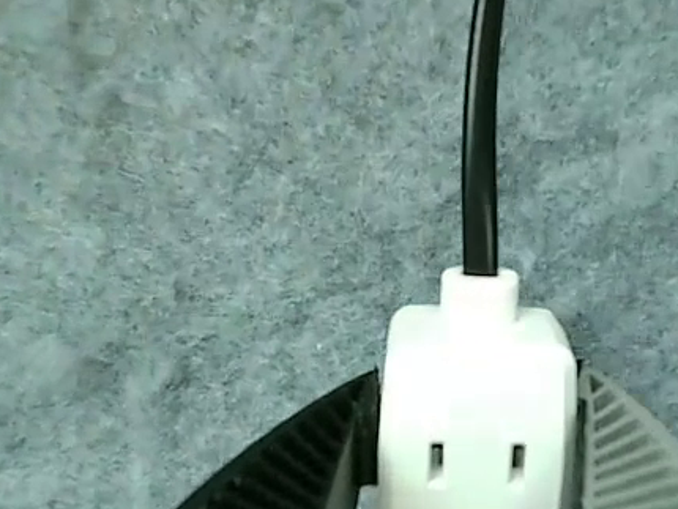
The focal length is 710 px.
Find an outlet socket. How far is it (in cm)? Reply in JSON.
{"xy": [476, 457], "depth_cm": 11.0}
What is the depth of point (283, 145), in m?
0.14
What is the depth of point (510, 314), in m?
0.11
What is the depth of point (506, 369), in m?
0.11
